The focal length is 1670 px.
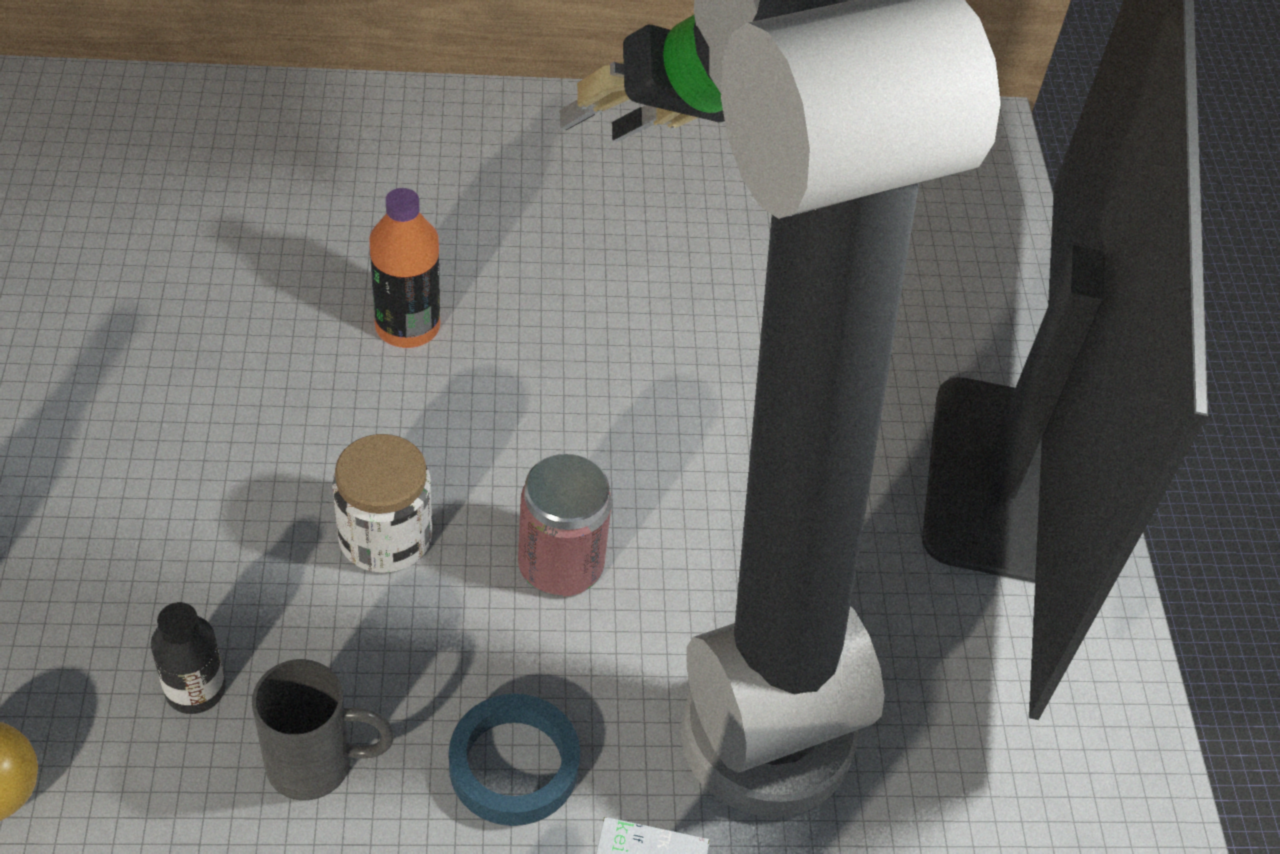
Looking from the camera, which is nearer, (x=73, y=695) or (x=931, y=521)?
(x=73, y=695)

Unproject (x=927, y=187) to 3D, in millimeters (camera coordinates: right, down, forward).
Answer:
(309, -258, 1795)

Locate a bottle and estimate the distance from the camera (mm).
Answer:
[187, 659], 1281 mm

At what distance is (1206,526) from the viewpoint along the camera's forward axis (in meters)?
2.41

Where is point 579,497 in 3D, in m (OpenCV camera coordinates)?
(-0.049, 0.058, 1.362)

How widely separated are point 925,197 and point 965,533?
17.49 inches

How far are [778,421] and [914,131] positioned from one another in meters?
0.24

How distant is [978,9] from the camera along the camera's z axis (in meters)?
1.80

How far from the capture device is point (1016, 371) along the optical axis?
1.64 metres

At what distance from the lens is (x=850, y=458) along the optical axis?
1.07 metres

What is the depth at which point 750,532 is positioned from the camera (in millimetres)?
1155

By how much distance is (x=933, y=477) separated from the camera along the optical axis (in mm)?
1537

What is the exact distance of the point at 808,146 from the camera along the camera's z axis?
872mm

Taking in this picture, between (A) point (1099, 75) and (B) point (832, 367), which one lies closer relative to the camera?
(B) point (832, 367)

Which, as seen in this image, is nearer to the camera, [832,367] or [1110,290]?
[832,367]

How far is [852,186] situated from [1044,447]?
1.988ft

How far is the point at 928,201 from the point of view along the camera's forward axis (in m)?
1.78

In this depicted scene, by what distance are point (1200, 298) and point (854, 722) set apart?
422 millimetres
